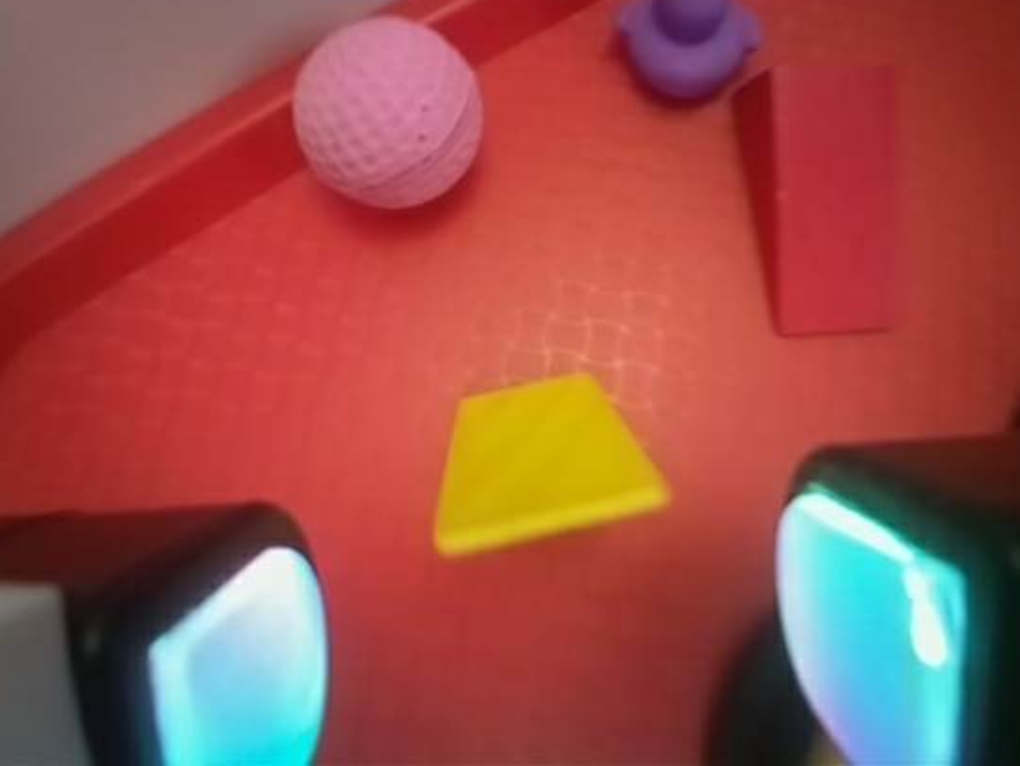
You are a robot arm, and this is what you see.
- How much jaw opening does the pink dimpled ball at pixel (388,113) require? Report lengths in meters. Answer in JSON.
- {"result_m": 0.037}
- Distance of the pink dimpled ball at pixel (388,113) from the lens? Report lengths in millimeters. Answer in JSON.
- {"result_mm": 115}
